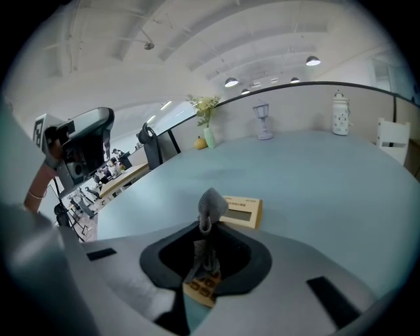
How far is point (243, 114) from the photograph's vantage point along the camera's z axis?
521 millimetres

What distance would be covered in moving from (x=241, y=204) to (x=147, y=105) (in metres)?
5.248

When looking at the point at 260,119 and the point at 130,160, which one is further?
the point at 130,160

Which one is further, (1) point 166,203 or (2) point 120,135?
(2) point 120,135

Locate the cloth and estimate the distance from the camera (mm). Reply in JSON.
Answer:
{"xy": [211, 206], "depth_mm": 102}

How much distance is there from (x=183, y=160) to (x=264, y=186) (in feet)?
1.662

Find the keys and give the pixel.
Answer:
[202,288]

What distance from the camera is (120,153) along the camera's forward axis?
2.983 meters

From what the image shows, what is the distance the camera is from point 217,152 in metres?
0.493

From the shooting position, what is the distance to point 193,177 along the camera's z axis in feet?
1.101

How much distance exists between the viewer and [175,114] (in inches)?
178.85

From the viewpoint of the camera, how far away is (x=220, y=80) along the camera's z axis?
441.0 centimetres

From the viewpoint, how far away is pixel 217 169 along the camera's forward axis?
1.089 feet

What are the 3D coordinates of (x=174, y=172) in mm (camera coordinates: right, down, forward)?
(-169, 5, 457)

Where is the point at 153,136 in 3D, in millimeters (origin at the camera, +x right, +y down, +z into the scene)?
(-501, -309, 795)

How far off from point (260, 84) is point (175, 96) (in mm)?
4474

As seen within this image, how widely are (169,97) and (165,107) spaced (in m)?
2.317

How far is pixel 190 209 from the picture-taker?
0.667 ft

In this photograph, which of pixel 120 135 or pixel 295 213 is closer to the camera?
pixel 295 213
